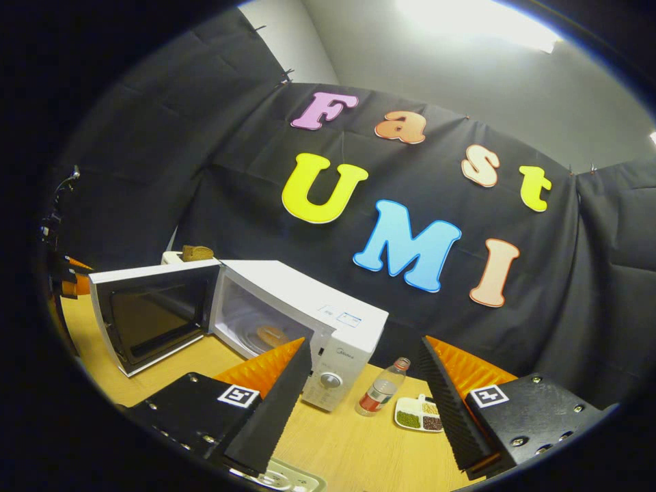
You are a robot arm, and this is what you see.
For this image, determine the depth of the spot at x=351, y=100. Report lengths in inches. Maybe 36 inches.
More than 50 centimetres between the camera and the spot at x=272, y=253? yep
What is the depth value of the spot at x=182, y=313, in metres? Around 0.43 metres.
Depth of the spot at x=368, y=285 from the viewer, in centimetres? I'd estimate 84 centimetres.
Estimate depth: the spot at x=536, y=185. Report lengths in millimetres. Approximately 634 millimetres.
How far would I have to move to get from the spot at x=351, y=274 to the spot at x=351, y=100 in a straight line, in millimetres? I'd say 1010 millimetres.
